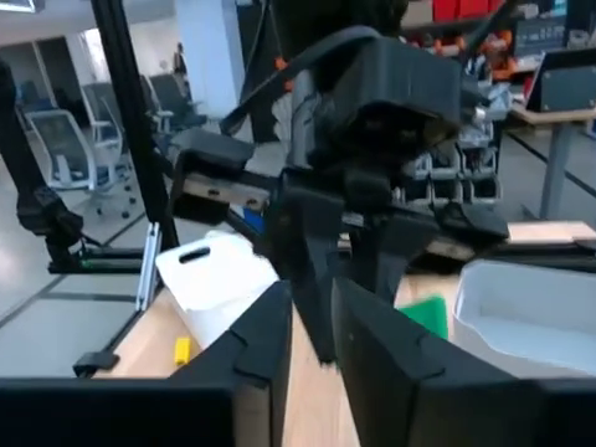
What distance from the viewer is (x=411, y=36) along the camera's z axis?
2.03m

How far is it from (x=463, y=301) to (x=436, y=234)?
340mm

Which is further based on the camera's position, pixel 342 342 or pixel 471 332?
pixel 471 332

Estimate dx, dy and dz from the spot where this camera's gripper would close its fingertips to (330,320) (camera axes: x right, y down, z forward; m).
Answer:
(0.011, 0.023, 0.065)

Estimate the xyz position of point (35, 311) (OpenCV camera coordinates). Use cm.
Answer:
(-150.1, 50.1, 219.1)

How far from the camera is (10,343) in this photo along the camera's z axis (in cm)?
192.9

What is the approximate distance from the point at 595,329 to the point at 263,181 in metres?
0.48

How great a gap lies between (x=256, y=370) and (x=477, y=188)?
2.40 meters

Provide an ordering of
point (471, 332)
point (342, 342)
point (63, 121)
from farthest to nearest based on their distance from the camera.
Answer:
1. point (63, 121)
2. point (471, 332)
3. point (342, 342)

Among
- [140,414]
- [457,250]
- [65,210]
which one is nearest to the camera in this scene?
[140,414]

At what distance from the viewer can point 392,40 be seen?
0.577ft

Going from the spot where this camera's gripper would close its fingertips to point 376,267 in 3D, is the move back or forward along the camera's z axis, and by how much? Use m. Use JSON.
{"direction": "forward", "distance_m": 0.087}

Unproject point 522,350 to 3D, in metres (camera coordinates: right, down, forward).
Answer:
(0.263, 0.150, 0.488)

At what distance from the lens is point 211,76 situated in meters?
4.91

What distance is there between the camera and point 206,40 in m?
4.75

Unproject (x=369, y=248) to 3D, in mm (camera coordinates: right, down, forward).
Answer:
(36, 13, 208)

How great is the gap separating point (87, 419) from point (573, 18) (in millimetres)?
4886

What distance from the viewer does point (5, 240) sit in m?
3.23

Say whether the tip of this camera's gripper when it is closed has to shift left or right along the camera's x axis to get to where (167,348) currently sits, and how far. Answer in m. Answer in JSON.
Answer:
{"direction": "left", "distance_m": 0.187}

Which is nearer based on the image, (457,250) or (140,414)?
(140,414)

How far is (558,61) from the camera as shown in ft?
6.12

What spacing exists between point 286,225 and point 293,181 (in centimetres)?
2.2

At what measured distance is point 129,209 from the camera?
11.267 feet

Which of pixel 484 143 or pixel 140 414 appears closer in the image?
pixel 140 414

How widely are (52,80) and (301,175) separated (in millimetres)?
5260

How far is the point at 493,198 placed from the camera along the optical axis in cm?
224.3

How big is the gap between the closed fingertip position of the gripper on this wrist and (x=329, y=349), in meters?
0.07
